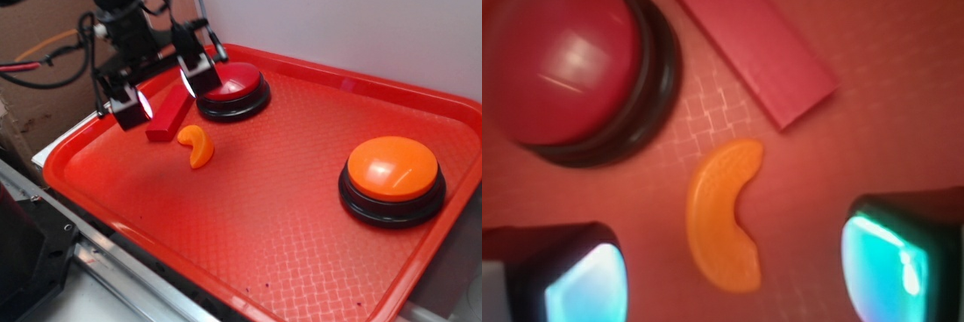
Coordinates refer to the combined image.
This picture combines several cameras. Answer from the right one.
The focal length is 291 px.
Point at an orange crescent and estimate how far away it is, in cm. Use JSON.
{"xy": [721, 216], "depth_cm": 11.6}
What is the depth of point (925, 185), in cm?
11.6
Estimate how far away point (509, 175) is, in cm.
13.9
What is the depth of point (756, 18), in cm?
11.7
